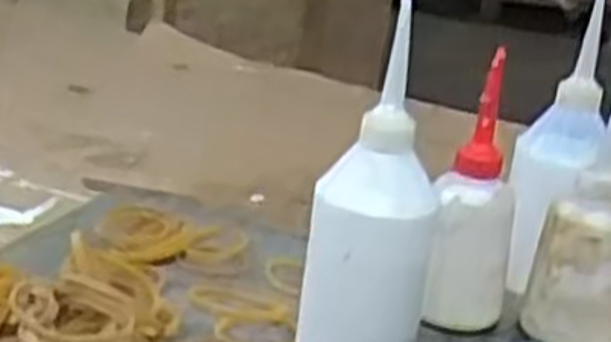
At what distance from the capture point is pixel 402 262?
64.0 centimetres

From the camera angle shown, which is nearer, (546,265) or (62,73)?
(546,265)

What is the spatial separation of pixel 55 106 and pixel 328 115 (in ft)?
0.858

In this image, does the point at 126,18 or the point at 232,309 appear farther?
the point at 126,18

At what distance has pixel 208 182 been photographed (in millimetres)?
977

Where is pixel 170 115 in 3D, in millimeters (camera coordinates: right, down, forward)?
(-128, -52, 1080)

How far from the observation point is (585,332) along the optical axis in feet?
2.407

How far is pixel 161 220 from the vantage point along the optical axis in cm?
79.7

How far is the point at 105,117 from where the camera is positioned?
107.1 cm

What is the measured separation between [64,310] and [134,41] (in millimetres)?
643

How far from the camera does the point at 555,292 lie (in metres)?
0.719

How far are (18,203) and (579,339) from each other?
427 millimetres

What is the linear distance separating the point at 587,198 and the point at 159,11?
1.298m

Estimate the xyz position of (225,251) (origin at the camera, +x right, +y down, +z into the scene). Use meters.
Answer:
(-0.056, 0.057, 0.792)

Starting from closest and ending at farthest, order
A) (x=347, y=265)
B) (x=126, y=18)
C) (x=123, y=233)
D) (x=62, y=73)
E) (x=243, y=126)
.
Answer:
(x=347, y=265) → (x=123, y=233) → (x=243, y=126) → (x=62, y=73) → (x=126, y=18)

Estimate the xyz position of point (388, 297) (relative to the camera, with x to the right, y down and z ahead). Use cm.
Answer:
(4.8, 7.3, 65.2)

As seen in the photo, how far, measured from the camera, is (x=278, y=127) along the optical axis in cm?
107.5

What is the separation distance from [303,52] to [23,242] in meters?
1.795

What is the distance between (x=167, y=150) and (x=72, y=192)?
0.136m

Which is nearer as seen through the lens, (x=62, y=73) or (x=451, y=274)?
(x=451, y=274)

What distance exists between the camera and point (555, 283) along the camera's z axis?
2.354ft

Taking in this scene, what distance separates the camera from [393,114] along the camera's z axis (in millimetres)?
623

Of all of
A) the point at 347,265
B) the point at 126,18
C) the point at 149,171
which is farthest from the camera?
the point at 126,18
